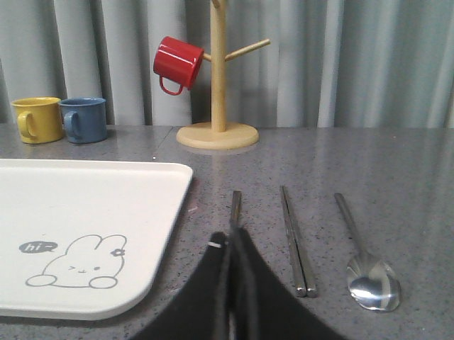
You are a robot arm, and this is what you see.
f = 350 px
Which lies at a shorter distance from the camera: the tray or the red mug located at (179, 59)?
The tray
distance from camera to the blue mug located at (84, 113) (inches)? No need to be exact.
23in
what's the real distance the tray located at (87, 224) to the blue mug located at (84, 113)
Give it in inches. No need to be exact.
12in
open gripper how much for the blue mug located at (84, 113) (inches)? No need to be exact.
3in
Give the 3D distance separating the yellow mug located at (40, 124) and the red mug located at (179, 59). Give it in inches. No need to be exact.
10in
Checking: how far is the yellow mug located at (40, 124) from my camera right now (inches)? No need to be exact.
23in
